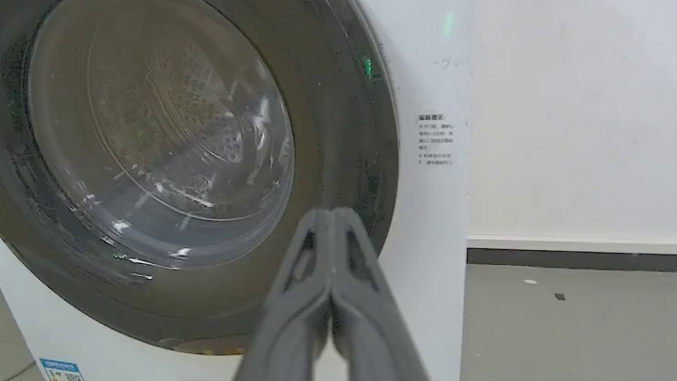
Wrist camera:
The z-distance from the camera to pixel (x=418, y=18) is 36 centimeters.
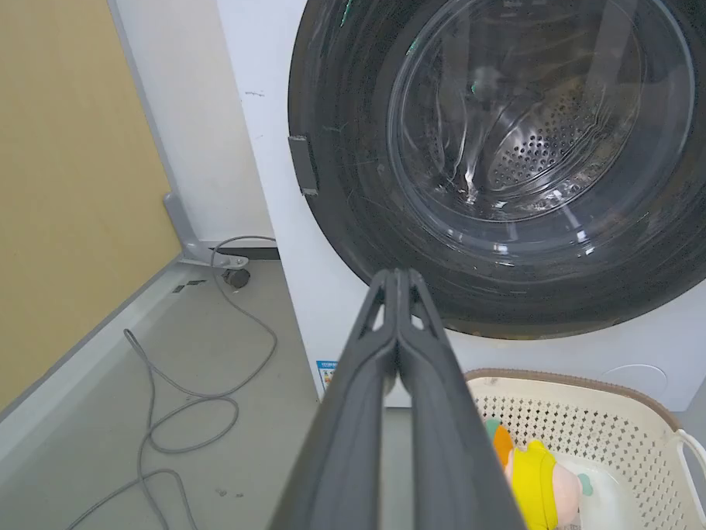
The z-distance from the camera to pixel (x=191, y=253) is 118 centimeters.
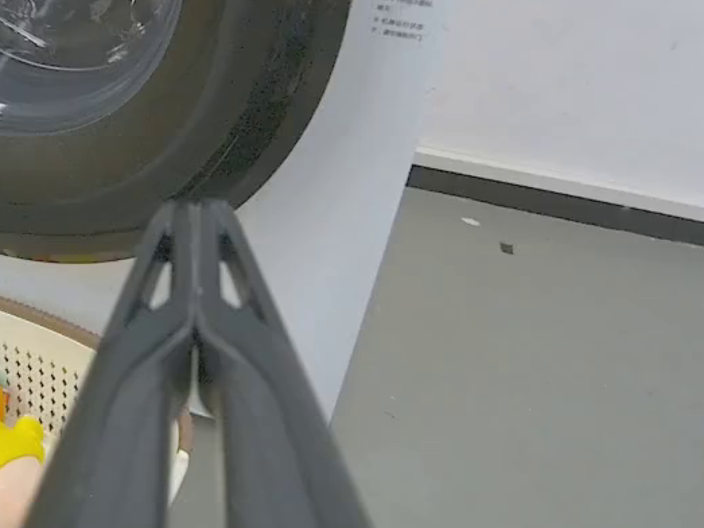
The z-distance from the camera to pixel (x=493, y=333) is 89 centimeters.
